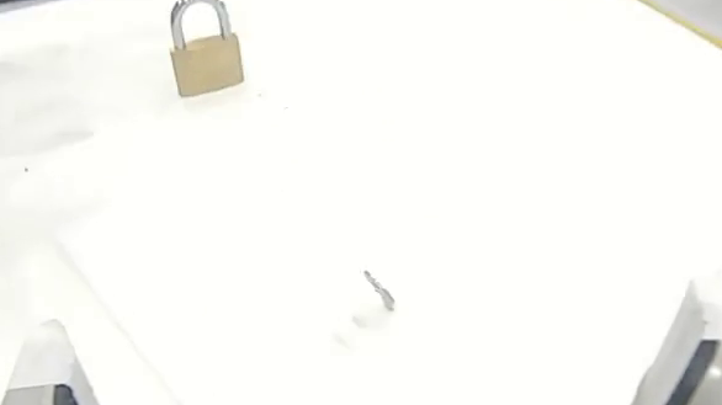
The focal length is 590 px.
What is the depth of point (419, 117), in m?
0.381
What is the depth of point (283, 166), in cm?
34.8
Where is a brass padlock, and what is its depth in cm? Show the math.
Pixel: (207, 65)
Endpoints: (172, 48), (234, 35)
Size in the image = √((234 - 172)² + (48 - 35)²) = 63 px
True size ≈ 4.1 cm
Depth = focal length · true size / size in the image = 590 · 4.1 / 63 = 38.4 cm
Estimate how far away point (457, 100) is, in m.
0.395
